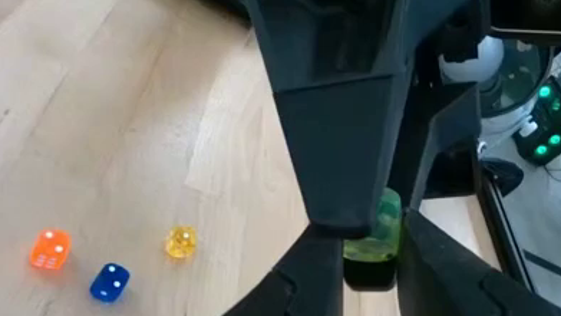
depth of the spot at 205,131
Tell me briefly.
Maybe 354 mm.
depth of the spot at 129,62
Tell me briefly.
Maybe 356 mm.
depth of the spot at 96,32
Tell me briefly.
Maybe 358 mm.
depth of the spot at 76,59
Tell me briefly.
Maybe 330 mm.
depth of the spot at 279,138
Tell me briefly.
Maybe 395 mm.
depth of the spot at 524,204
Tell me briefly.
Maybe 2613 mm.
